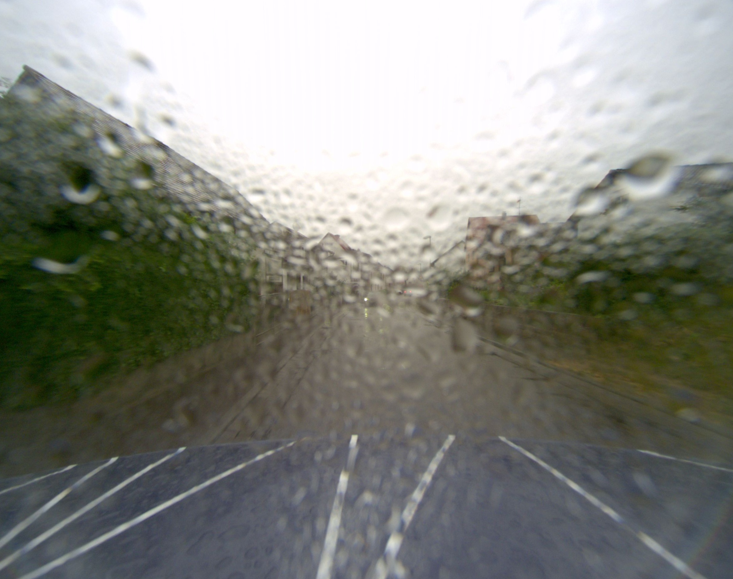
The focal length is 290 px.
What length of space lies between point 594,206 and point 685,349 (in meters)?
16.8

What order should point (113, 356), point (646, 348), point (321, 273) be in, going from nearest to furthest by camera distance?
point (113, 356) → point (646, 348) → point (321, 273)

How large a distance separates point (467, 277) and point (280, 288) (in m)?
28.0

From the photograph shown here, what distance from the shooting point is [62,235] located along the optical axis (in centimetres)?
304

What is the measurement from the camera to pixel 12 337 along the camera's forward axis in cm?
240

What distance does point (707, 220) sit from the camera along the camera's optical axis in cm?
951

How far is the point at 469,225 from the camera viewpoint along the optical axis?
47637mm

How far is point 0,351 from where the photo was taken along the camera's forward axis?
93.6 inches

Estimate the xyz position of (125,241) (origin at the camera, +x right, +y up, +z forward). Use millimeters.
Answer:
(-3668, 729, 4225)

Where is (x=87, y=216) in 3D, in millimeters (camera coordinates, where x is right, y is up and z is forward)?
(-3210, 836, 3175)

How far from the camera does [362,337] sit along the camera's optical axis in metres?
10.6

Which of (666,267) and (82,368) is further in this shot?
(666,267)

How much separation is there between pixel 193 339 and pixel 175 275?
1219mm

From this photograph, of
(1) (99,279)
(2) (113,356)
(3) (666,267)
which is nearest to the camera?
(1) (99,279)

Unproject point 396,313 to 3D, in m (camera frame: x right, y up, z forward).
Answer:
(2.13, -1.72, 21.08)

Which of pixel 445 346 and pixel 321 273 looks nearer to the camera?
pixel 445 346

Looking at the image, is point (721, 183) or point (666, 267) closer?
point (666, 267)

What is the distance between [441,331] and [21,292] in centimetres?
1180

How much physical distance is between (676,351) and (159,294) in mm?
8991

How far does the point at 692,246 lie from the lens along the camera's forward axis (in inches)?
256

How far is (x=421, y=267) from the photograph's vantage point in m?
52.6

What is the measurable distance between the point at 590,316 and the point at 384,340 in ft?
18.3

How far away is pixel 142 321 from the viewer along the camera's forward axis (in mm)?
3625
